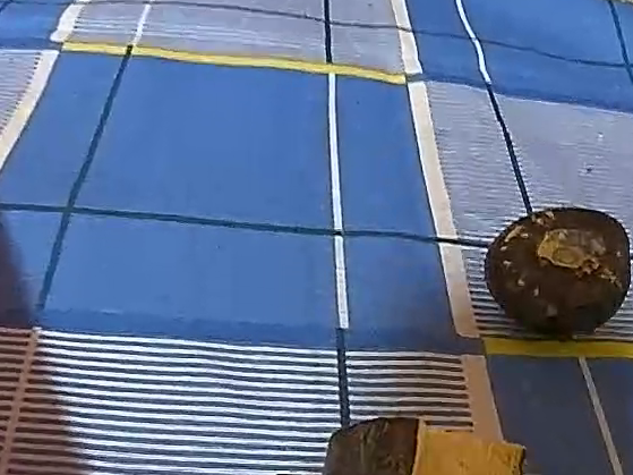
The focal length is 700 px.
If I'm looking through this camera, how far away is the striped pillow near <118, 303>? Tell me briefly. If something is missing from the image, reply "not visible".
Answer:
not visible
